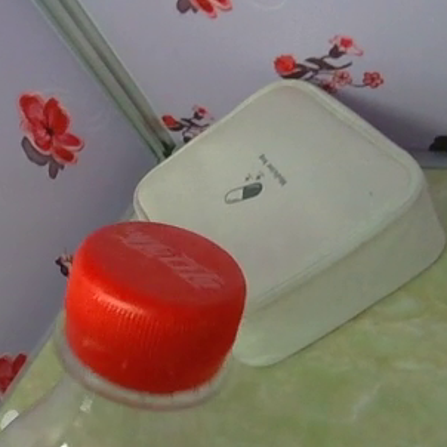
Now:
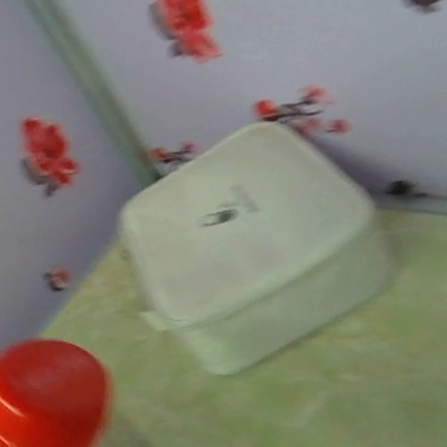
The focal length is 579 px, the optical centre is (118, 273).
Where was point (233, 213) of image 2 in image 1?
[260, 187]
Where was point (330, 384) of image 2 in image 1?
[383, 372]
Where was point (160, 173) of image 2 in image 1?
[171, 143]
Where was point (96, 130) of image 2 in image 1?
[99, 102]
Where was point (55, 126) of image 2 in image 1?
[55, 100]
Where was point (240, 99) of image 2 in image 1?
[257, 56]
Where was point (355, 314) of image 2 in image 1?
[405, 291]
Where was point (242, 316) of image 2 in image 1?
[280, 303]
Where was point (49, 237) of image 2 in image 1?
[57, 221]
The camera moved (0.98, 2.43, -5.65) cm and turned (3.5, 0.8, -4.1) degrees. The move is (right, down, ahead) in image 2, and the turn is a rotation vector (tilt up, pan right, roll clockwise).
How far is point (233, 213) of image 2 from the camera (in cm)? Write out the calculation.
In image 1: (260, 187)
Lens distortion: small
Without the rotation = (260, 187) rotated by (-3.5, -0.8, 4.1) degrees = (255, 233)
Parallax in x = 255 - 233 = 22 px
Pixels from centre = 255 - 118 = 137 px
Depth = (focal length * move right - pixels from centre * move ahead) / parallax = (579 * 0.98 - 137 * (-5.65)) / 22 = (567.42 - (-774.05)) / 22 = 1341.47 / 22 = 61.0 cm
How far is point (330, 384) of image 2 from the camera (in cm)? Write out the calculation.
In image 1: (383, 372)
Lens distortion: small
Without the rotation = (383, 372) rotated by (-3.5, -0.8, 4.1) degrees = (368, 427)
Parallax in y = 427 - 384 = 43 px
Pixels from centre = 427 - 273 = 154 px
Depth = (focal length * move down - pixels from centre * move ahead) / parallax = (579 * 2.43 - 154 * (-5.65)) / 43 = (1406.97 - (-870.1)) / 43 = 2277.07 / 43 = 53.0 cm
